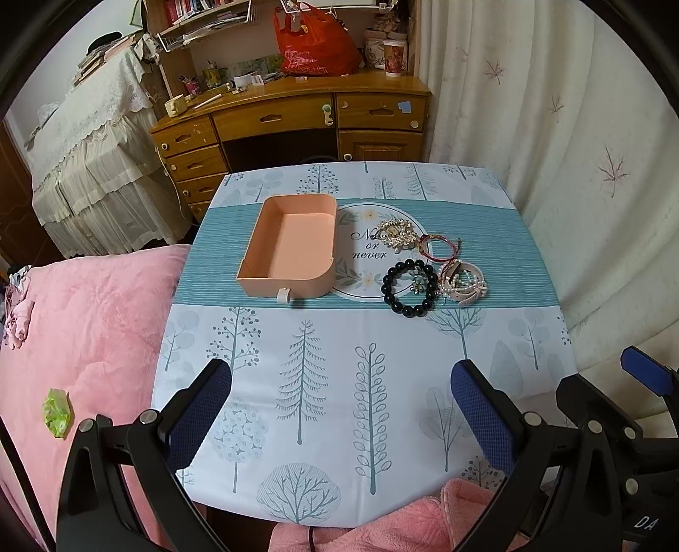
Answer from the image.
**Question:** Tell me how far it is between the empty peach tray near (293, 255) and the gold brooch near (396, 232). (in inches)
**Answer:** 6.8 inches

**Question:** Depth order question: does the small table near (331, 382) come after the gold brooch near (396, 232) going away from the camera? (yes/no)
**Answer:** no

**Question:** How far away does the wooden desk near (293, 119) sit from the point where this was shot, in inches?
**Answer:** 32.9 inches

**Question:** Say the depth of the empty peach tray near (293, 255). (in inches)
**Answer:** 16.3 inches

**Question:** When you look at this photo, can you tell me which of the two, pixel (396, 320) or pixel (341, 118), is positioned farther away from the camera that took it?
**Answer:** pixel (341, 118)

